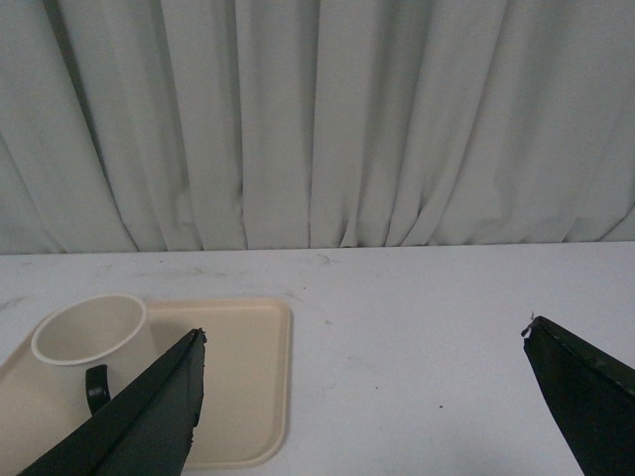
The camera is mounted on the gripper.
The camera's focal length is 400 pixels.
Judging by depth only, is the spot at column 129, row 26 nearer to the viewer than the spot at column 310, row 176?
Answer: Yes
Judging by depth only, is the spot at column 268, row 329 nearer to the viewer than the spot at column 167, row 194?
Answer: Yes
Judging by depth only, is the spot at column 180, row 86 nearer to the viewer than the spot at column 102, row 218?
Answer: Yes
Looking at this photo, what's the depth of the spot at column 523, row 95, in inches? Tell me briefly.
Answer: Approximately 19.7 inches.
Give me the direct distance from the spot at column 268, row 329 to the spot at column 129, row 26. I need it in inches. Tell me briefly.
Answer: About 14.7 inches.
